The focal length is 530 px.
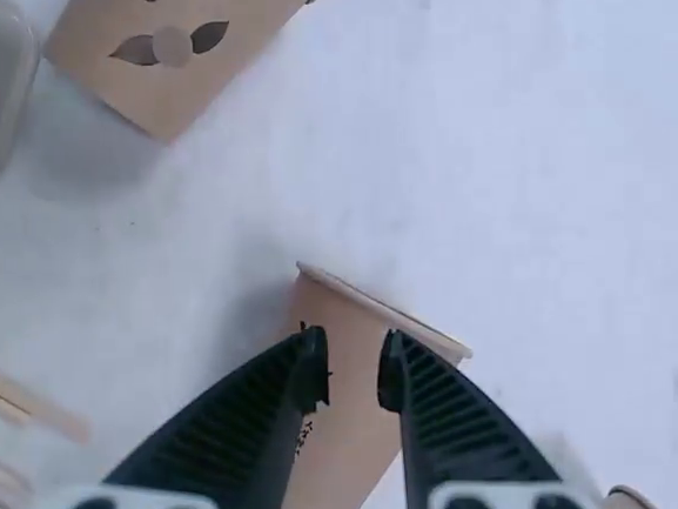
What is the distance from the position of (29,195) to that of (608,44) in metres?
0.277

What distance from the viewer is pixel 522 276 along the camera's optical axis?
0.840 feet

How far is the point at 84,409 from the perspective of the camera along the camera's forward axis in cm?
22.3

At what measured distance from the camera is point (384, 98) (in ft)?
0.806

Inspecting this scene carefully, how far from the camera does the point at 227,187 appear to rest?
0.764 feet

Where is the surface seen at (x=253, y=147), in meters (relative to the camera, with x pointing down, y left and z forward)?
(-0.047, 0.038, 0.235)

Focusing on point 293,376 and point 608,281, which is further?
point 608,281

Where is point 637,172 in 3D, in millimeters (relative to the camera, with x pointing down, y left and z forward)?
(-42, -151, 266)

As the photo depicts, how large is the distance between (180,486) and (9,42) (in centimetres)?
21.4

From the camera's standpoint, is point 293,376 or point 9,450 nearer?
point 293,376

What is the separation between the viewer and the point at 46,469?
21.9 centimetres

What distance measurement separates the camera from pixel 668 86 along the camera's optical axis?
269mm

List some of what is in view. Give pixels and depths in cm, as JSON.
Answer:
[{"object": "basket", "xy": [183, 46], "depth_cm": 18.0}, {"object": "wooden chopsticks", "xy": [2, 399], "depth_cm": 21.7}]

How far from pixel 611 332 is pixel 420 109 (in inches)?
5.73

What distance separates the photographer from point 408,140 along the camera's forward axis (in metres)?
0.247

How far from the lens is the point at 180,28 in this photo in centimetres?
17.7

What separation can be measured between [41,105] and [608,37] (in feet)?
0.868
